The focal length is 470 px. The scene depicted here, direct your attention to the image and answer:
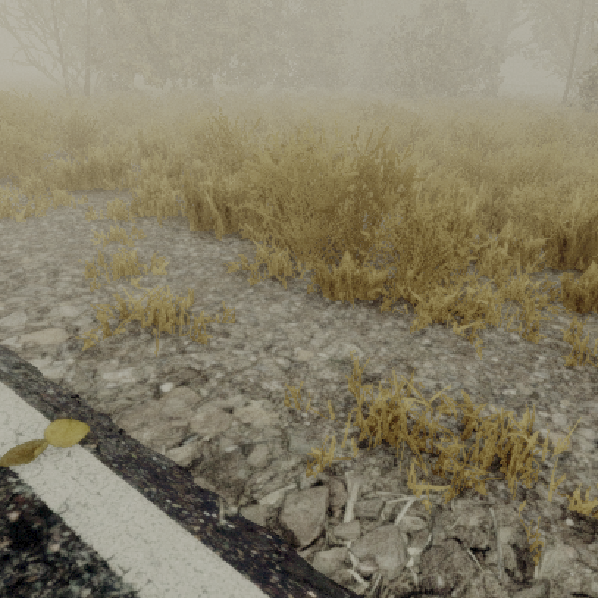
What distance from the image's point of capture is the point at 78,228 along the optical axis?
3552mm

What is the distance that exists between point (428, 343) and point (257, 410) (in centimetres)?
91

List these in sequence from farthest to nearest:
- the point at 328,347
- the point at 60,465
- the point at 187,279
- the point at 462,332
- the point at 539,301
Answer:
1. the point at 187,279
2. the point at 539,301
3. the point at 462,332
4. the point at 328,347
5. the point at 60,465

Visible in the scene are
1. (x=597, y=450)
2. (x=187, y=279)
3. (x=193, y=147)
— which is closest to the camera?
(x=597, y=450)

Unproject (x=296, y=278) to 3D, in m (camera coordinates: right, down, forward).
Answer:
(-0.02, -0.13, 2.81)

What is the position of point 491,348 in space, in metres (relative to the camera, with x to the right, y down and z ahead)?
(0.88, 0.23, 2.15)

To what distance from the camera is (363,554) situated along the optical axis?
120cm

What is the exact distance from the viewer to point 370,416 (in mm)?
1567

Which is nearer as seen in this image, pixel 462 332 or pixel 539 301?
pixel 462 332

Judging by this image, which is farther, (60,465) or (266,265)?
(266,265)

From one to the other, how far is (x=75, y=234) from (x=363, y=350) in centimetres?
243

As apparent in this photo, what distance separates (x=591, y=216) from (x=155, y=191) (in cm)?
328

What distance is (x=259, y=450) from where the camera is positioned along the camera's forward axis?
1502 mm

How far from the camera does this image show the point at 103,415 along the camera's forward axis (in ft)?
5.29

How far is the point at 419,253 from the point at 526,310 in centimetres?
60

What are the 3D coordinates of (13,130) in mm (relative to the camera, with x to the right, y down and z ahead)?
(-2733, -1623, 4473)

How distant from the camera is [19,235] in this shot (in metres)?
3.36

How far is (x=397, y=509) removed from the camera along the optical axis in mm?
1330

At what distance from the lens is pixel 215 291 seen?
2.62 metres

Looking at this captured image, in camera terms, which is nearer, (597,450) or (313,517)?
(313,517)

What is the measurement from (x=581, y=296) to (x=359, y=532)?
75.0 inches

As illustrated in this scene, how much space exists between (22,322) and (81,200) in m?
2.32

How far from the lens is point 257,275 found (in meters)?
2.84
